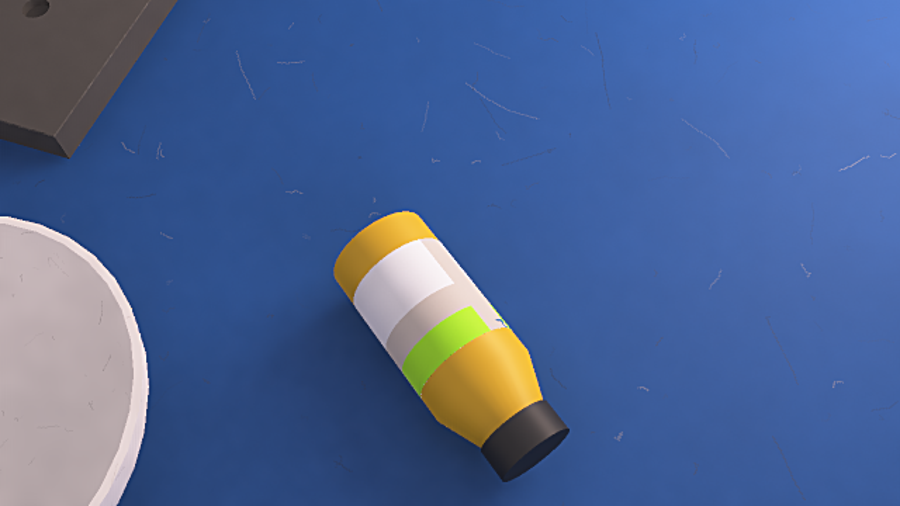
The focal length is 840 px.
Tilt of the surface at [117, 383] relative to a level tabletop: 49 degrees
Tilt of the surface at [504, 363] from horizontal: 28 degrees
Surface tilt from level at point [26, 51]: 0 degrees
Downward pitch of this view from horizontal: 61 degrees
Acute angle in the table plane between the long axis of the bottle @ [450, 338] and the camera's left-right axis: 55 degrees
